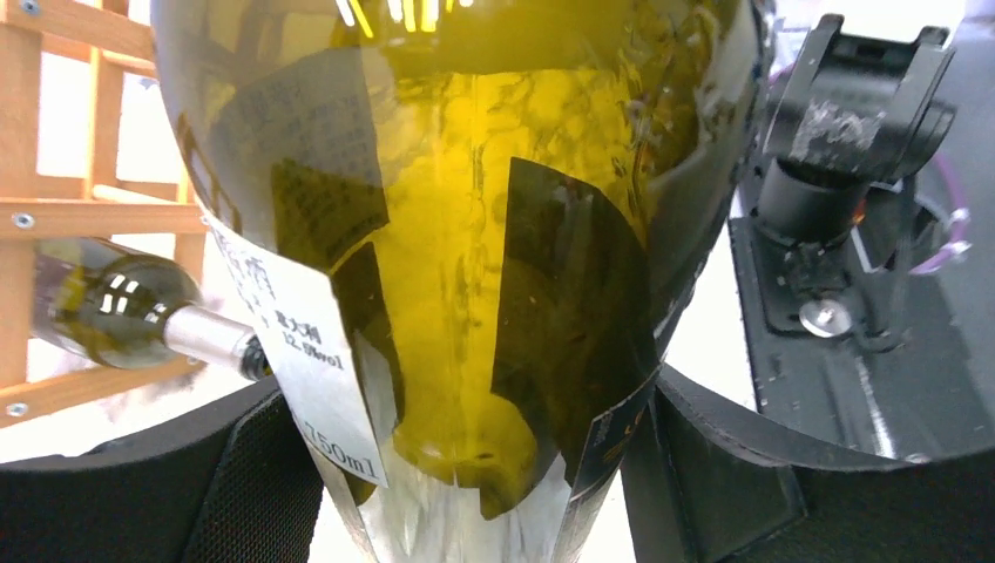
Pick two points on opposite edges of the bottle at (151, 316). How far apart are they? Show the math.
Physical size: about 7.1 cm
Edges: (147, 366), (156, 256)
Apparent size = sqrt((156 - 147)^2 + (366 - 256)^2) = 110 px
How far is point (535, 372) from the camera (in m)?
0.062
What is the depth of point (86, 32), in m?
0.249
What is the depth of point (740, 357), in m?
0.332
